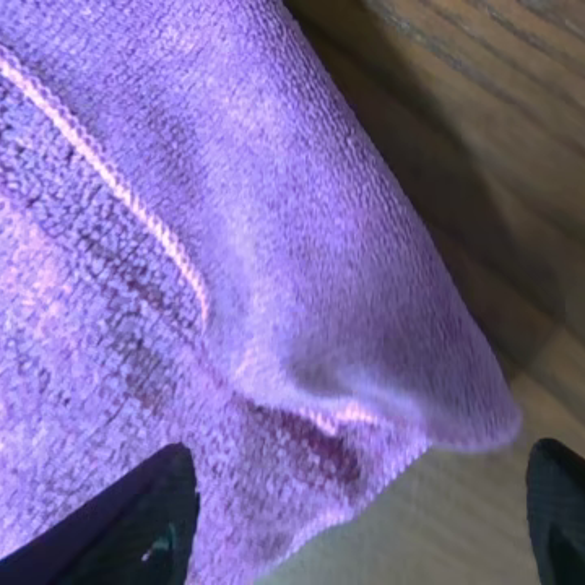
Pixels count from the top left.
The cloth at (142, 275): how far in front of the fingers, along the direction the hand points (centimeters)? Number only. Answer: 4.9
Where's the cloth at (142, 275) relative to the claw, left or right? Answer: left
